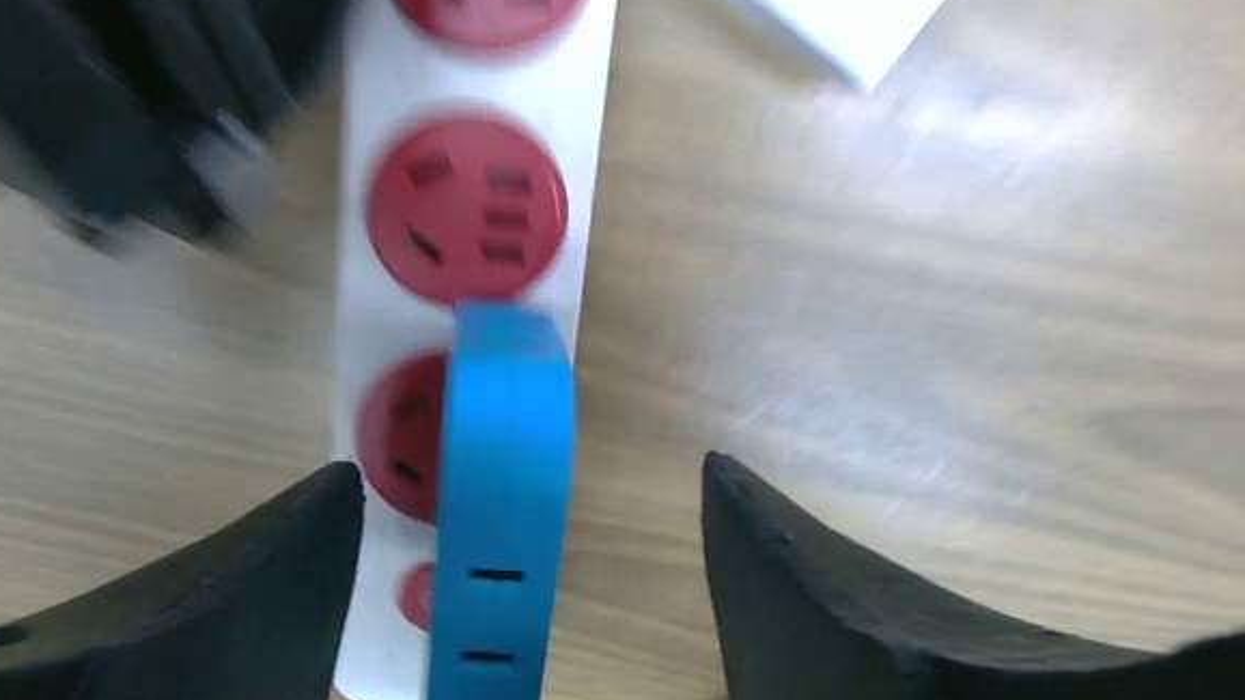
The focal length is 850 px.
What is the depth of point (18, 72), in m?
0.067
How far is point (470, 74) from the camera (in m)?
0.150
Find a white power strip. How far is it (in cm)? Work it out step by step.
Location: (472, 104)
Endpoints: (338, 259), (579, 287)
Size in the image = √((579 − 338)² + (287 − 259)²) = 243 px
Actual size ≈ 4.6 cm
Distance = focal length × actual size / size in the image = 850 × 4.6 / 243 = 16.1 cm
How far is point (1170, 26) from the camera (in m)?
0.175
